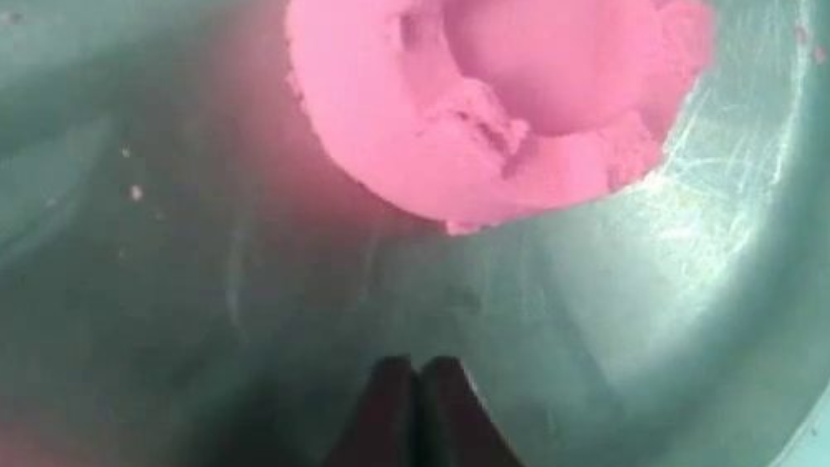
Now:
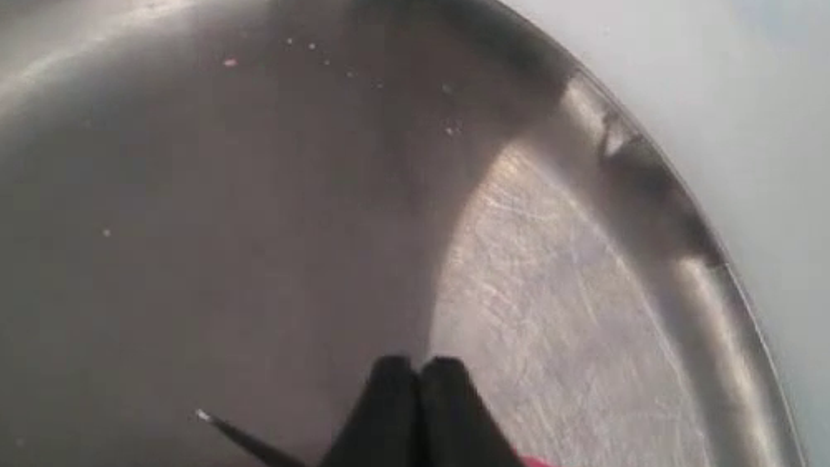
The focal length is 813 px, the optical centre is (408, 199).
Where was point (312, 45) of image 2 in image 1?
out of view
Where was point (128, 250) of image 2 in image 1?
out of view
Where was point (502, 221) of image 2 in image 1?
out of view
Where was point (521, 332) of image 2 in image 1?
out of view
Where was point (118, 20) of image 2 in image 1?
out of view
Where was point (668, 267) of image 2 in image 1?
out of view
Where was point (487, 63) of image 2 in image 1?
out of view
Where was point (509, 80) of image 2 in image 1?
out of view
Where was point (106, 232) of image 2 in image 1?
out of view
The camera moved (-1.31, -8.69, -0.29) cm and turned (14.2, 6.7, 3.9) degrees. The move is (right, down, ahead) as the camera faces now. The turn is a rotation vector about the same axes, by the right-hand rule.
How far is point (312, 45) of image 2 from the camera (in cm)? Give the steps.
Same point in image 1: out of view, so can't triangulate
Depth by eye ≈ 18.3 cm
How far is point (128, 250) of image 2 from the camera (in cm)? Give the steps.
Same point in image 1: out of view, so can't triangulate
Depth by eye ≈ 15.1 cm
